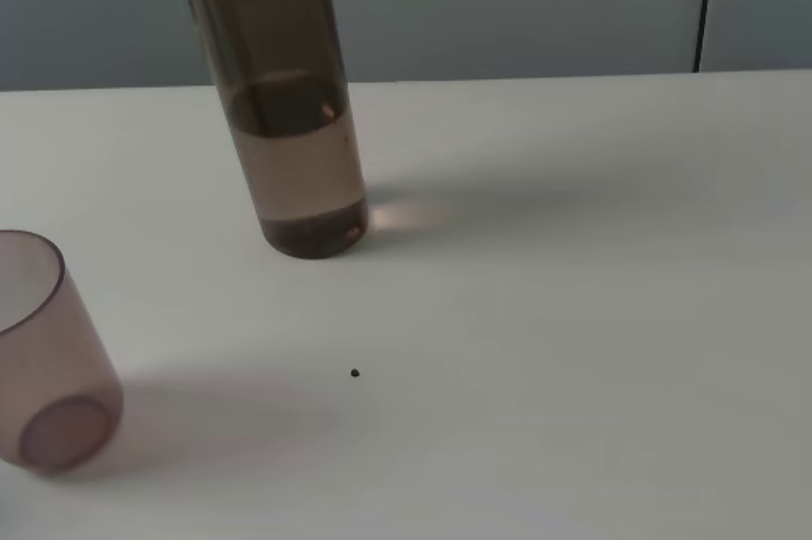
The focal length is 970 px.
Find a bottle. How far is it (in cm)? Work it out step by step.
Location: (296, 154)
Opposite edges: (229, 123), (348, 101)
Span in pixels = √((348 - 229)² + (123 - 101)²) = 121 px
Physical span ≈ 5.7 cm
Depth = focal length × physical span / span in pixels = 970 × 5.7 / 121 = 45.7 cm
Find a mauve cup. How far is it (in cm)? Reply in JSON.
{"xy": [56, 396], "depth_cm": 39.7}
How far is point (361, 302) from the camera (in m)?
0.496
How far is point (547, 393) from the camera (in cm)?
45.2
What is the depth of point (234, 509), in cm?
41.2
